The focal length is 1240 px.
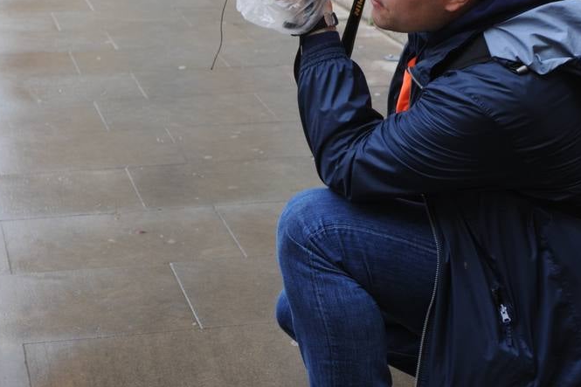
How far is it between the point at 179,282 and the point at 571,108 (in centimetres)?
189

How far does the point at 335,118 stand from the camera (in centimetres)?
259

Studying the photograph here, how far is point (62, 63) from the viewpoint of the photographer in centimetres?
656

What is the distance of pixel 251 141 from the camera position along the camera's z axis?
5.41m

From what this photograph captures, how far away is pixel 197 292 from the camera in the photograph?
3937 mm

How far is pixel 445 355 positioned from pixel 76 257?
1.93m

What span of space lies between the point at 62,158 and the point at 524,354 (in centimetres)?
298

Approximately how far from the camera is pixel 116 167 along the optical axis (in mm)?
5027

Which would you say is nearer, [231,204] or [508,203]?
[508,203]

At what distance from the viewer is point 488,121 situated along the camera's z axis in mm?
2378

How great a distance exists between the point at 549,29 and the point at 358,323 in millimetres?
716

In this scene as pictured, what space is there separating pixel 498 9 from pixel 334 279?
2.13 feet

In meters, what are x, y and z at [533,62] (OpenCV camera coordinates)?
(0.46, -0.25, 2.36)

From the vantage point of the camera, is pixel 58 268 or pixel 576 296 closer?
pixel 576 296

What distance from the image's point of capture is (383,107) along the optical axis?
19.7 ft

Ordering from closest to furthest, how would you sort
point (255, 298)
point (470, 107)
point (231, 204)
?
point (470, 107), point (255, 298), point (231, 204)

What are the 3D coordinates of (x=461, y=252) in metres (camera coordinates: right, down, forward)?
(0.34, 0.12, 2.52)

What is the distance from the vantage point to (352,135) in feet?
8.48

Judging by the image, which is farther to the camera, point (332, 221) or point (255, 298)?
point (255, 298)

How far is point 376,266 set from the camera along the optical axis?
2.61 meters

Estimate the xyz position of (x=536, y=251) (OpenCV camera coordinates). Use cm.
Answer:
(49, 11, 251)

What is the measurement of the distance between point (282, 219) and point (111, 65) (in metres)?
3.96

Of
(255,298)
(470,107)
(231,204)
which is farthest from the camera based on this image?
(231,204)
